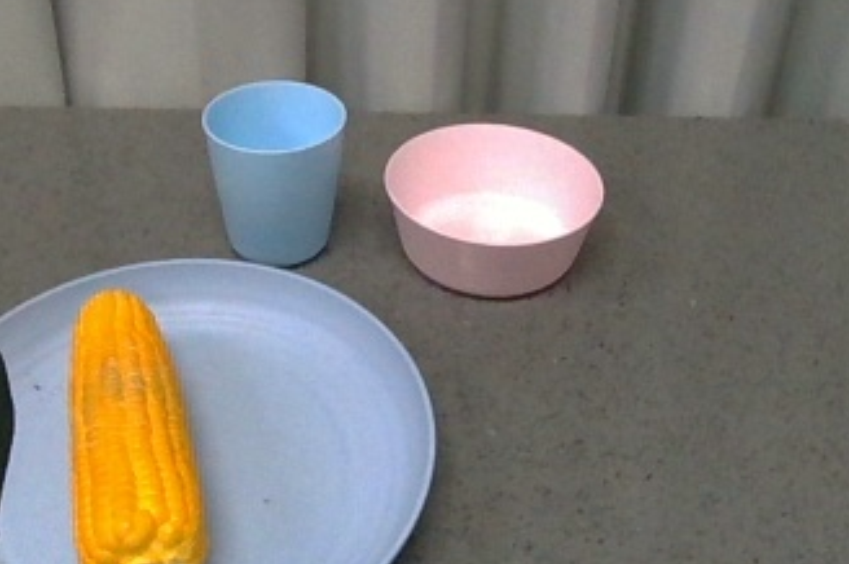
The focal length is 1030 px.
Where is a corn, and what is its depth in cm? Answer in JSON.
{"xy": [138, 510], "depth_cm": 36.9}
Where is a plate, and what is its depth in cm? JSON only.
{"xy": [311, 417], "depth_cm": 46.9}
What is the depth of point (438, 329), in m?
0.529
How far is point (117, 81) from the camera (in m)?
0.740
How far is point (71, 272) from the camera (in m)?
0.575
